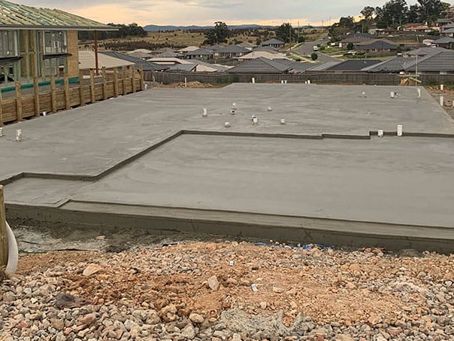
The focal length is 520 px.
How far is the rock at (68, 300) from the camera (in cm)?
502.0
